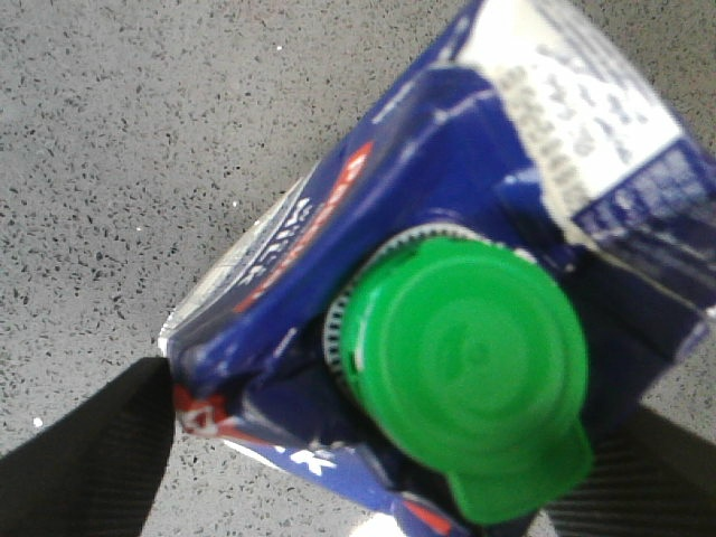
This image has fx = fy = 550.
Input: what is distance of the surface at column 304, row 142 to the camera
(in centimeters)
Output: Looks like 28.7 cm.
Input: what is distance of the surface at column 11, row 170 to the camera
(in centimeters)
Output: Looks like 24.3 cm.
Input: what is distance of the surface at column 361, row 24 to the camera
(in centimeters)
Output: Looks like 30.9 cm.
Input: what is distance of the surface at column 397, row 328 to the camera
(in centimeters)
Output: Looks like 7.4 cm.
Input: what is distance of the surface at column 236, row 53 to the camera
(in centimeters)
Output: Looks like 28.2 cm.
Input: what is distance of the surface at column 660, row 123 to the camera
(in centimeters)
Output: Looks like 7.6 cm.
